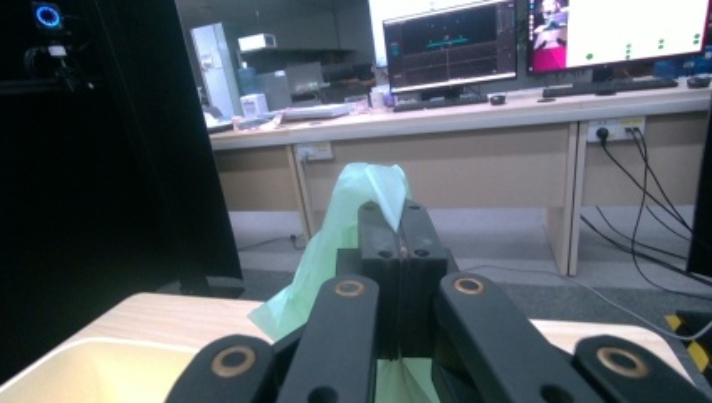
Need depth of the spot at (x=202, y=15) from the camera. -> About 458 cm from the camera.
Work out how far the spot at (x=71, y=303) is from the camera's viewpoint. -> It's 127 cm away.
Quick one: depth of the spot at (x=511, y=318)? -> Its depth is about 6 cm.
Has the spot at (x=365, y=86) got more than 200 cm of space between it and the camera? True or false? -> True.
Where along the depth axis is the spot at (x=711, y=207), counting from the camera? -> I'd say 113 cm.
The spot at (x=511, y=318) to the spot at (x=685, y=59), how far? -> About 196 cm apart.
